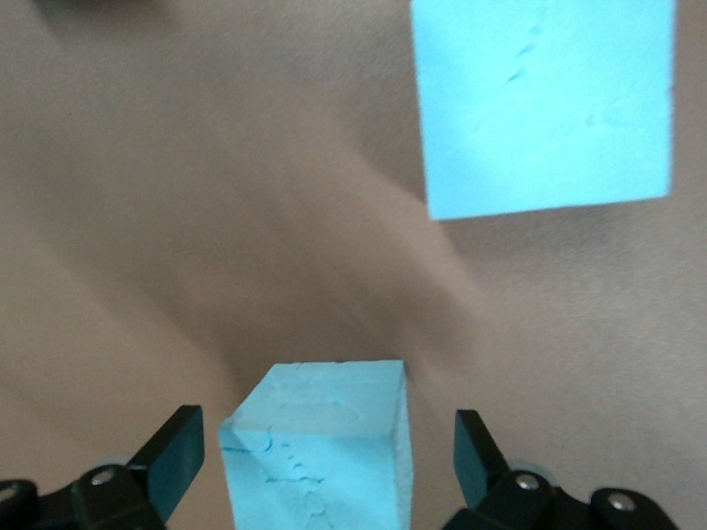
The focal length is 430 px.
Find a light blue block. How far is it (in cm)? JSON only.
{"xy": [546, 99], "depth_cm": 10.8}
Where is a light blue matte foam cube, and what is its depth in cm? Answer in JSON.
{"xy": [317, 453], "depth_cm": 13.9}
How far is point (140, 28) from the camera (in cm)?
18.3
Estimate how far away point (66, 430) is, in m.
0.235
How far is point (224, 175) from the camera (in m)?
0.190
